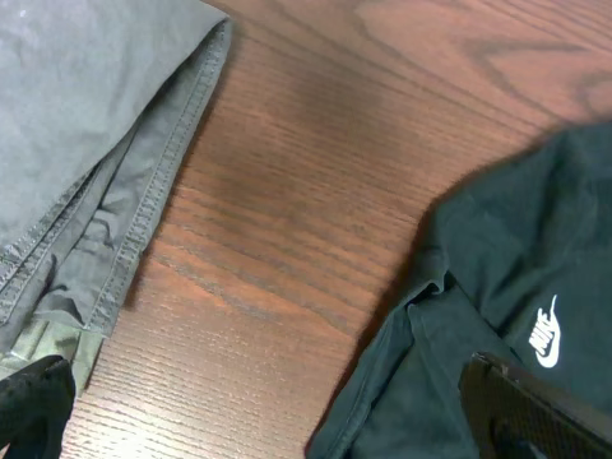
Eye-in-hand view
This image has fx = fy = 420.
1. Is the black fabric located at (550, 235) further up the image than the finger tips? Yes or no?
yes
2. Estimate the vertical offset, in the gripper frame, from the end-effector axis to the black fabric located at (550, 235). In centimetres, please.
down by 6.1
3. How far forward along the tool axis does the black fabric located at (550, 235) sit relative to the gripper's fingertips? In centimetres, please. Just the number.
19.5
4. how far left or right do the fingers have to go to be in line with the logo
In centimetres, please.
right by 19.3
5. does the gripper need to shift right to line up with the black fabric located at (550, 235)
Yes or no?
yes
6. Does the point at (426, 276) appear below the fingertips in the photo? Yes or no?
no
